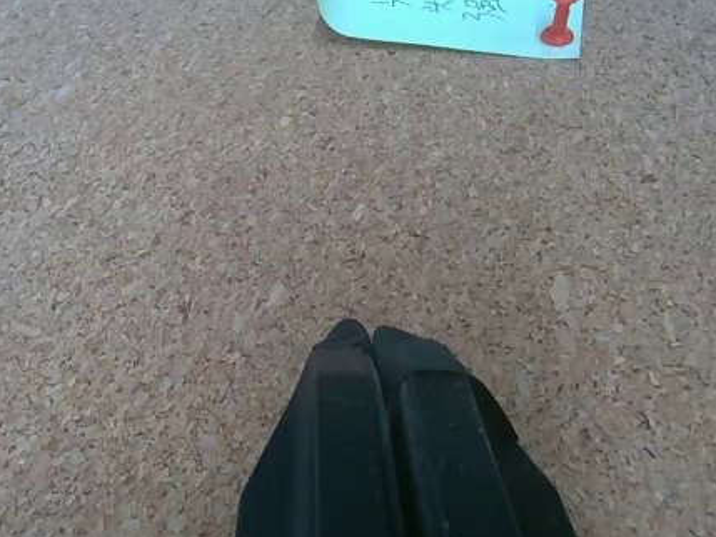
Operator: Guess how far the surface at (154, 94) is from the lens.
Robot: About 16.5 cm
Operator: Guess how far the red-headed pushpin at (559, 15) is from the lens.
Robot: About 16.2 cm
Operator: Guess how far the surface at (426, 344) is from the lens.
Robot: About 9.2 cm
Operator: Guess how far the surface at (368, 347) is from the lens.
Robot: About 9.3 cm
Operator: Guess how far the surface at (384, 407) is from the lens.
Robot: About 7.5 cm
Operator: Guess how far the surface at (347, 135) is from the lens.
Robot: About 14.7 cm
